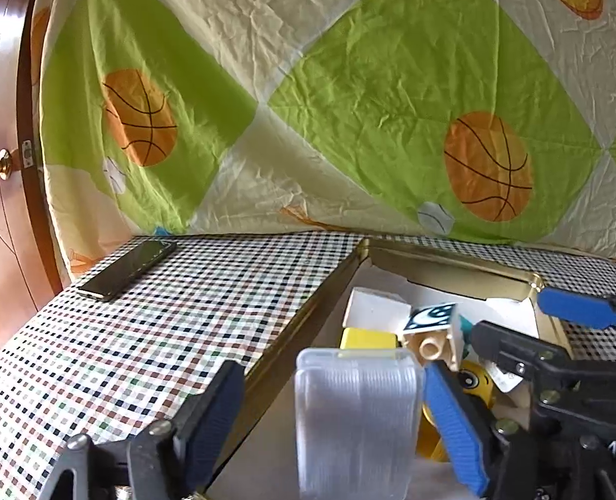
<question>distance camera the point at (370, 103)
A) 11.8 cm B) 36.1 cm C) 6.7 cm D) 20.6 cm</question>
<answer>B)</answer>
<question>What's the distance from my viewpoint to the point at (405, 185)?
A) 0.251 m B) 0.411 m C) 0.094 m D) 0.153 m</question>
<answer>B)</answer>
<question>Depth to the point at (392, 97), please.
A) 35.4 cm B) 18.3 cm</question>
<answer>A)</answer>
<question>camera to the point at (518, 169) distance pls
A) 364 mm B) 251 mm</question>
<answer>A)</answer>
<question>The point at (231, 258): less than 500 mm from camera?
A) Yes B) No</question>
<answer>A)</answer>
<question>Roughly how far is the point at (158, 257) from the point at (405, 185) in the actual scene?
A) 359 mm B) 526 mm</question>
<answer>A)</answer>
